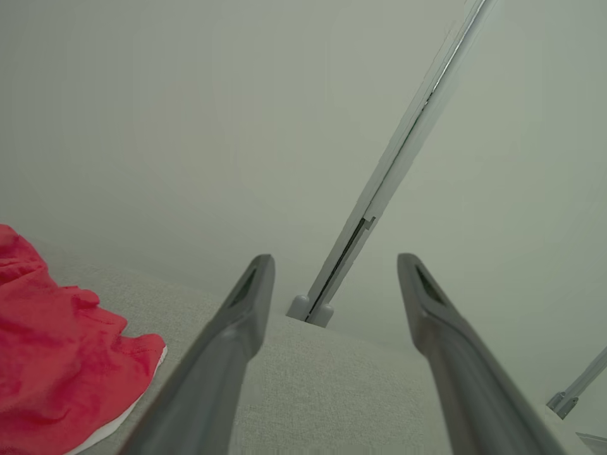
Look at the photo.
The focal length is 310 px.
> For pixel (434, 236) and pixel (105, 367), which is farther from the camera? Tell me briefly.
Comparing how far pixel (434, 236) and pixel (105, 367) are from the camera, the farther is pixel (434, 236).
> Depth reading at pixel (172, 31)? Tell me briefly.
In this image, the depth of pixel (172, 31) is roughly 0.582 m.
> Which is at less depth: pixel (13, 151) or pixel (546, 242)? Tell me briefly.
Looking at pixel (13, 151) and pixel (546, 242), the camera sits closer to pixel (13, 151).
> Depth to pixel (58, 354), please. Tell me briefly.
The distance between the lens and pixel (58, 354) is 0.222 m.
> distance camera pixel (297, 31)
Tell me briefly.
Measured from the camera, pixel (297, 31) is 0.587 m away.
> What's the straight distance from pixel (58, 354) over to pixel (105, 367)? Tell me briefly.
As the crow flies, pixel (58, 354) to pixel (105, 367) is 0.036 m.
